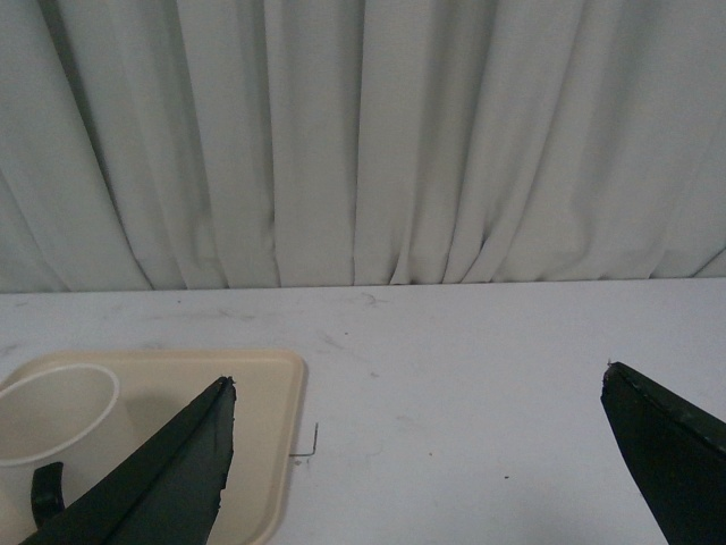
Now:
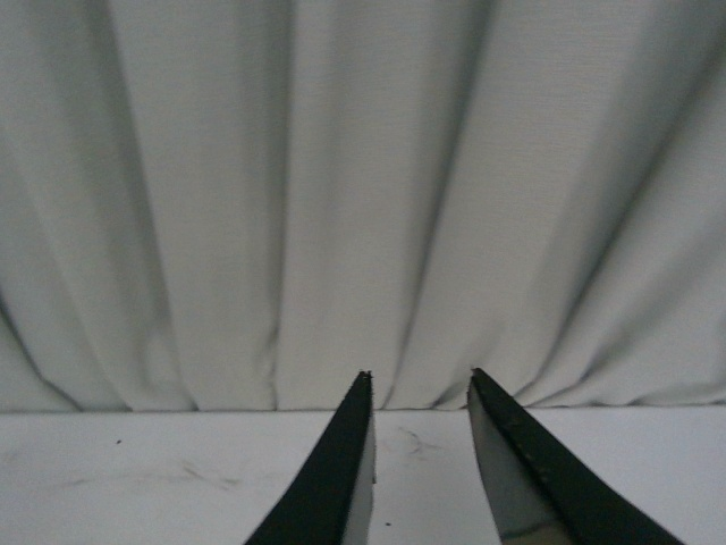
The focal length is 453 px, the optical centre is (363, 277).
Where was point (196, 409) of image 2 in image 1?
[227, 286]
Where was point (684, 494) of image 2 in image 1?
[555, 322]
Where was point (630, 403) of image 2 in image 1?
[535, 279]
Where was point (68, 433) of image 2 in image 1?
[147, 299]
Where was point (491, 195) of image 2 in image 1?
[380, 107]
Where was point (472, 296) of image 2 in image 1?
[385, 177]
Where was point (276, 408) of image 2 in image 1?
[279, 282]
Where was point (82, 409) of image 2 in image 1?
[154, 288]
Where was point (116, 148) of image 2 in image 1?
[182, 95]
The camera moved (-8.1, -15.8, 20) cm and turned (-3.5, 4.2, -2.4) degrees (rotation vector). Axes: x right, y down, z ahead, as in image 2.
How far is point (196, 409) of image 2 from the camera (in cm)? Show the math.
Match in image 1: (227, 286)
Lens distortion: small
Corrected for the turn = (227, 286) rotated by (3.5, -4.2, 2.4) degrees = (190, 252)
Shift in y = 252 - 409 = -157 px
Pixels from centre = 252 - 277 = -25 px
Depth = (focal length * move down - pixels from centre * move ahead) / shift = (453 * (-15.8) - (-25) * 20) / (-157) = (-7157.4 - (-500)) / (-157) = -6657.4 / (-157) = 42.4 cm
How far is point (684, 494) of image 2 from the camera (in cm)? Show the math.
Match in image 1: (555, 322)
Lens distortion: small
Corrected for the turn = (555, 322) rotated by (3.5, -4.2, 2.4) degrees = (515, 300)
Shift in y = 300 - 494 = -194 px
Pixels from centre = 300 - 277 = 23 px
Depth = (focal length * move down - pixels from centre * move ahead) / shift = (453 * (-15.8) - 23 * 20) / (-194) = (-7157.4 - 460) / (-194) = -7617.4 / (-194) = 39.3 cm
